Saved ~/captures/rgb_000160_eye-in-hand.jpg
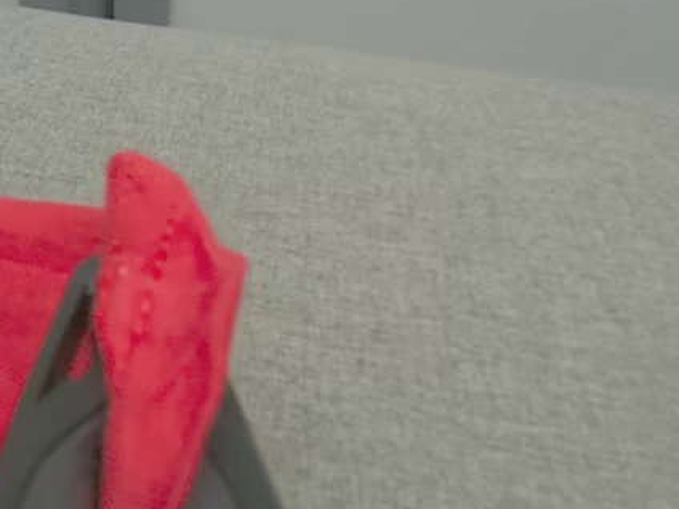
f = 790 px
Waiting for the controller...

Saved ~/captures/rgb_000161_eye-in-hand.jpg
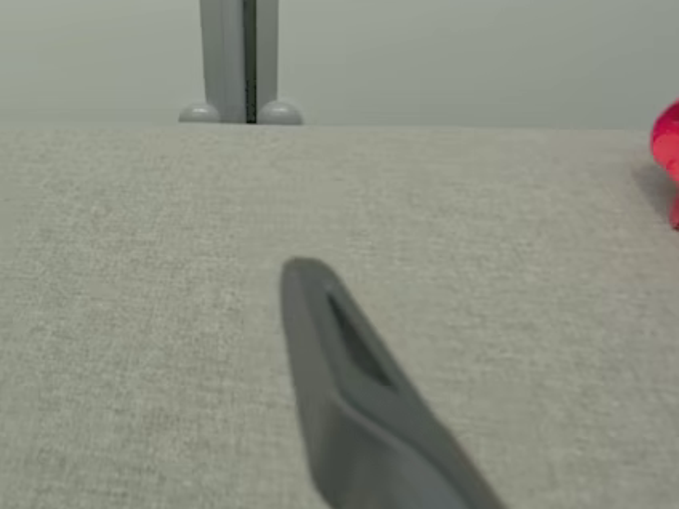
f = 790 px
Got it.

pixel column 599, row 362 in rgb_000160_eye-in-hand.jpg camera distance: 183 mm
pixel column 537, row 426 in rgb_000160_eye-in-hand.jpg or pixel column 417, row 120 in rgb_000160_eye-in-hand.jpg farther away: pixel column 417, row 120 in rgb_000160_eye-in-hand.jpg
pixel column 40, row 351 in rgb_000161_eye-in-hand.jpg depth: 236 mm
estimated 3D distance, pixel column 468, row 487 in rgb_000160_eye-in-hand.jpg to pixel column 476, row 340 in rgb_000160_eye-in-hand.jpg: 35 mm
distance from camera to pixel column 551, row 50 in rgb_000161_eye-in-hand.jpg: 664 mm
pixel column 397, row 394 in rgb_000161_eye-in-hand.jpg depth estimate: 87 mm
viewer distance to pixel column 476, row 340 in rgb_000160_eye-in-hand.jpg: 179 mm
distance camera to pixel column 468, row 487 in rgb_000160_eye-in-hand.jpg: 155 mm
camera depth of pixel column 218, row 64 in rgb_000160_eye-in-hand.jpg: 238 mm
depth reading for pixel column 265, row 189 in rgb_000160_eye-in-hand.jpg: 197 mm
